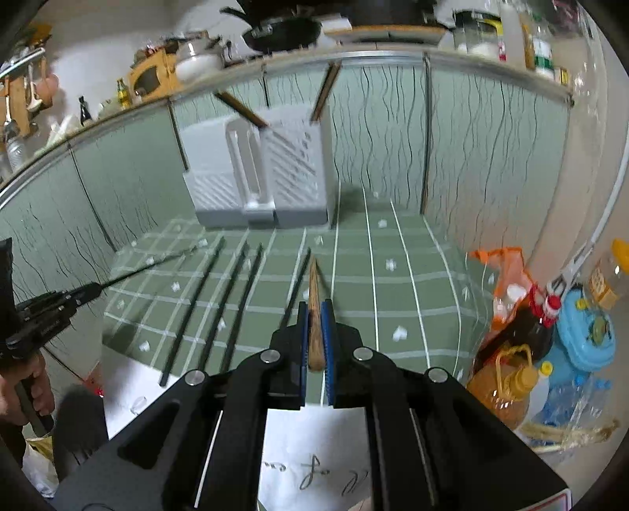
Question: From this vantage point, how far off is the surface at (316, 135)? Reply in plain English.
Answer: The camera's distance to the surface at (316, 135) comes out to 27.5 centimeters.

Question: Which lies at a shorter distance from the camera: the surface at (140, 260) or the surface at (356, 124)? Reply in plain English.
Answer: Between the surface at (140, 260) and the surface at (356, 124), the one closer to the camera is the surface at (140, 260).

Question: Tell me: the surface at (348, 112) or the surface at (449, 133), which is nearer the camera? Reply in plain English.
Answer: When the surface at (348, 112) and the surface at (449, 133) are compared by distance to the camera, the closer is the surface at (449, 133).

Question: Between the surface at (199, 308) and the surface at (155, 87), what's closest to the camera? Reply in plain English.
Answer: Looking at the surface at (199, 308) and the surface at (155, 87), what sits nearer the lens is the surface at (199, 308).

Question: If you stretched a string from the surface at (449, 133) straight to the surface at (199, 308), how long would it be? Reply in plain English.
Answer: Taking depth into account, the surface at (449, 133) and the surface at (199, 308) are 63.6 centimeters apart.

